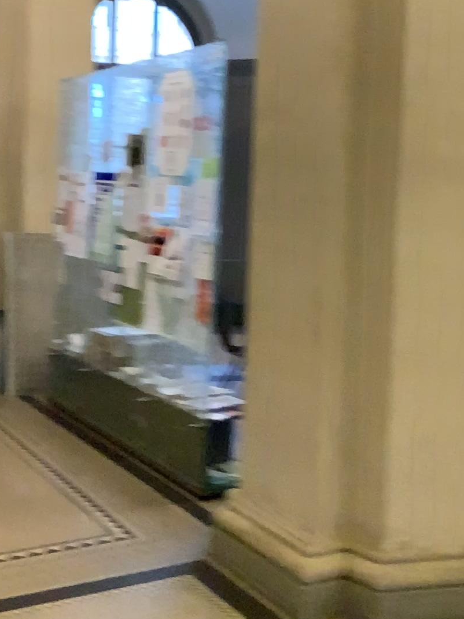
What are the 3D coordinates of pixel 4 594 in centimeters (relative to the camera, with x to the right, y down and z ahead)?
(-87, 109, 369)

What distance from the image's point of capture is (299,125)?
3536 millimetres

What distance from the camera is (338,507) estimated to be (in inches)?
145

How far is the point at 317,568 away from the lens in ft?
11.8

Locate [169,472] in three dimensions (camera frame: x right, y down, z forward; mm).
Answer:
(-330, 856, 4996)

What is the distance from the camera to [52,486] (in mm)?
4900

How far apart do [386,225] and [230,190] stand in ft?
3.06

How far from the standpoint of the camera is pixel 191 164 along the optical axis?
15.7 feet

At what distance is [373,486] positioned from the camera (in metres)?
3.64

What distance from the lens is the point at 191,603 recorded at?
369cm

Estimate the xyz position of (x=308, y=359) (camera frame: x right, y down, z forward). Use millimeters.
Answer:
(297, 194, 3634)

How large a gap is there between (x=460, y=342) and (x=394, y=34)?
1240 mm

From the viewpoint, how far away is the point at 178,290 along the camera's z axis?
494 centimetres

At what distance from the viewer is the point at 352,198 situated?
11.6ft
